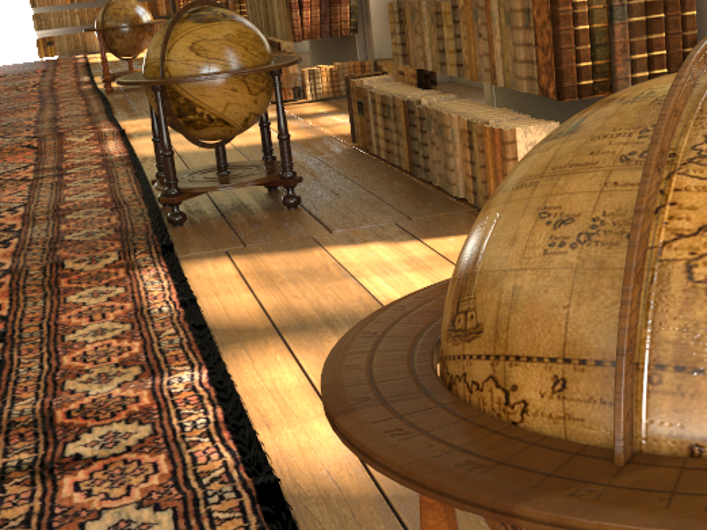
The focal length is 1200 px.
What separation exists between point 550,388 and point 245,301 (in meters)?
4.51

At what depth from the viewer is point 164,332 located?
5.52 meters

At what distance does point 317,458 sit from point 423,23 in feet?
18.8

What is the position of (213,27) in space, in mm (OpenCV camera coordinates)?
(-920, -1555, 7833)

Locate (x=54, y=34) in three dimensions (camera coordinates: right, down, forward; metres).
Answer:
(-7.65, -5.90, 30.54)

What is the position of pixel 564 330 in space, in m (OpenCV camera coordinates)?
(0.27, 0.08, 1.54)

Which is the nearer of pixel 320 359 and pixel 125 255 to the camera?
pixel 320 359

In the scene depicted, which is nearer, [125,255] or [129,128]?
[125,255]

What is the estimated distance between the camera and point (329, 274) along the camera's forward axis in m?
6.33

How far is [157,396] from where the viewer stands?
469 cm

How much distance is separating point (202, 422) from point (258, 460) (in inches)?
18.4

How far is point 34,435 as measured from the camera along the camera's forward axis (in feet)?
14.5

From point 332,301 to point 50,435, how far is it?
1.80 m

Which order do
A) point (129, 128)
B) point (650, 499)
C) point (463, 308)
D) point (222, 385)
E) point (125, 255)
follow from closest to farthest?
point (650, 499) < point (463, 308) < point (222, 385) < point (125, 255) < point (129, 128)

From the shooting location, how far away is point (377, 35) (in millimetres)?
14392

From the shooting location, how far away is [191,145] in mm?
11695

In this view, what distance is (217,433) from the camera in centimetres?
426

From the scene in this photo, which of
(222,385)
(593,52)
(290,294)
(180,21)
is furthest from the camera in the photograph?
(180,21)

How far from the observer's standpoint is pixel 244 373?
4.93m

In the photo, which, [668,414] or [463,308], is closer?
[668,414]

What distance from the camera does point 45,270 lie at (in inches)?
275

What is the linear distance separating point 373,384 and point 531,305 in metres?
0.32

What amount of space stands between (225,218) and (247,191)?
35.5 inches
